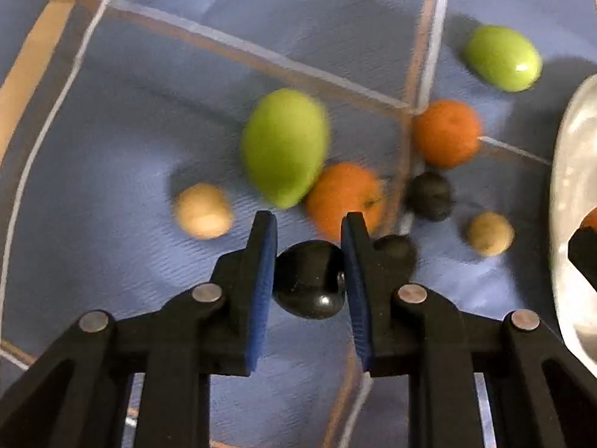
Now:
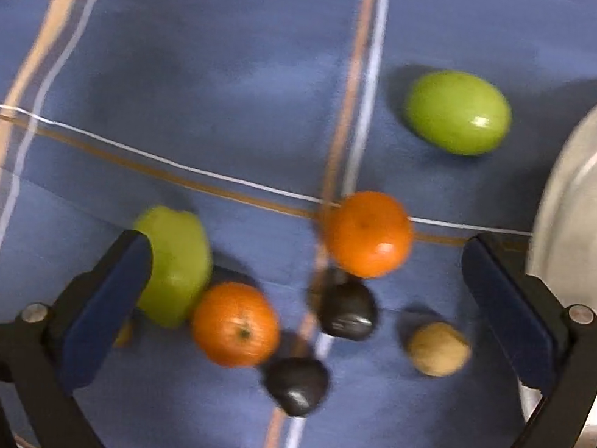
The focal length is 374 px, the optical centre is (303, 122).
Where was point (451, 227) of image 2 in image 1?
[491, 143]
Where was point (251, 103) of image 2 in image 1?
[344, 18]
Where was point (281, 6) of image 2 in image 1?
out of view
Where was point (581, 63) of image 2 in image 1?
[576, 47]
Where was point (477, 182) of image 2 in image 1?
[508, 113]
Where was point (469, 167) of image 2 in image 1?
[503, 102]
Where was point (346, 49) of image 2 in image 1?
out of view
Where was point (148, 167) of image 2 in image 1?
[247, 58]
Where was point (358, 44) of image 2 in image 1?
out of view
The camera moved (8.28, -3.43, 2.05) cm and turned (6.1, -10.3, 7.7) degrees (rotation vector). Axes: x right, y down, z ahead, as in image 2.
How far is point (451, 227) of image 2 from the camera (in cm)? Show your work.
Same point in image 1: (491, 143)
Lens distortion: too large to triangulate
Estimated depth ≈ 16.3 cm
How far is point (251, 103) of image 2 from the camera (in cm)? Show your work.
Same point in image 1: (344, 18)
Lens distortion: small
Corrected for the turn = (344, 18) rotated by (-6.1, 10.3, -7.7) degrees = (400, 48)
Shift in x = 400 − 251 = 149 px
Pixels from centre = 400 − 303 = 97 px
Depth = (focal length × move right − pixels from centre × move ahead) / shift = (374 × 8.28 − 97 × 2.05) / 149 = (3096.72 − 198.85) / 149 = 2897.87 / 149 = 19.4 cm
